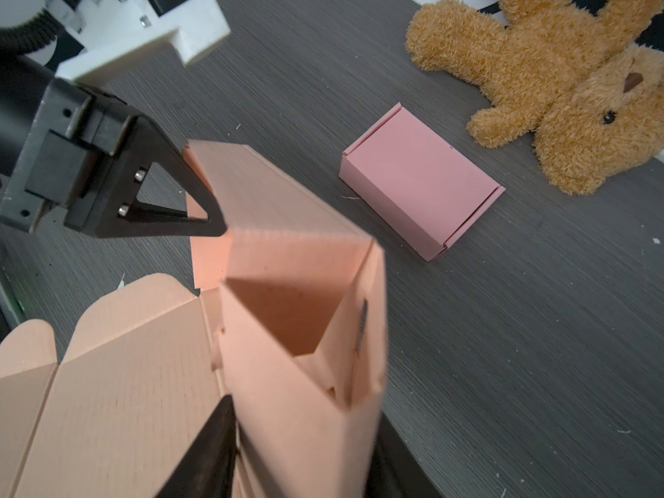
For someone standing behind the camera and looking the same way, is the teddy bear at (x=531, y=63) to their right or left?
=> right
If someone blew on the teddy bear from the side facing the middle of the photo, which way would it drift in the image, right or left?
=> right
